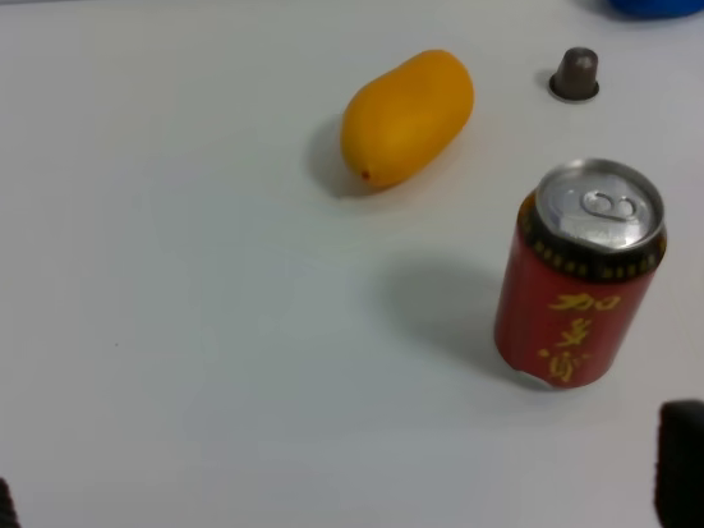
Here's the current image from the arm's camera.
1. Does the photo show a red soda can?
Yes.
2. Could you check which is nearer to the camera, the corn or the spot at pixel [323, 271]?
Corn not found.
3. Please determine how far apart the spot at pixel [510, 476] and the spot at pixel [147, 166] are. (in centimetres) Just the number.
30.9
4. How far is the spot at pixel [496, 491] to the spot at pixel [254, 467]? (in centimetres) Just the number.
11.9
